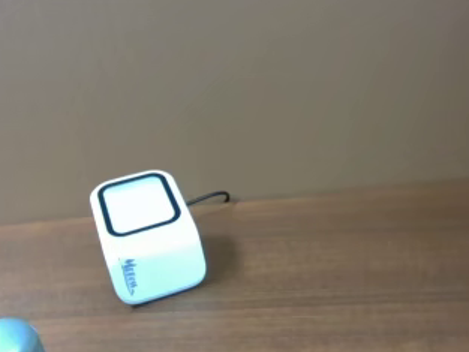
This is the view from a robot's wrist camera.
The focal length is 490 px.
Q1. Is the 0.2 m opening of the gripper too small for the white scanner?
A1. no

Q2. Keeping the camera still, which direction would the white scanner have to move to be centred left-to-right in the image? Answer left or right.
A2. right

